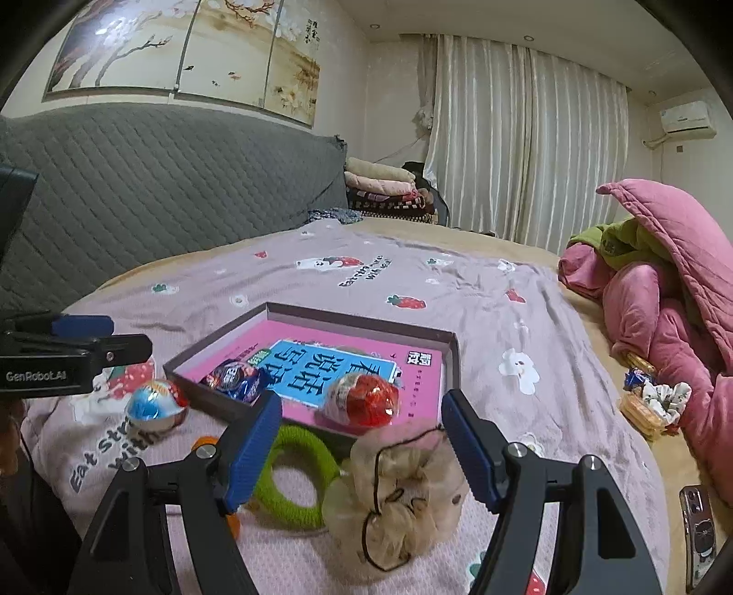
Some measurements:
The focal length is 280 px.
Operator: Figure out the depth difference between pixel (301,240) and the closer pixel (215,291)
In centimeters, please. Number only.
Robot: 42.8
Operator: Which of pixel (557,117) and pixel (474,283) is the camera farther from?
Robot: pixel (557,117)
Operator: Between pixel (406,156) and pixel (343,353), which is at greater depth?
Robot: pixel (406,156)
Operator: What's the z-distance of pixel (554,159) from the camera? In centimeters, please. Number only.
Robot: 191.8
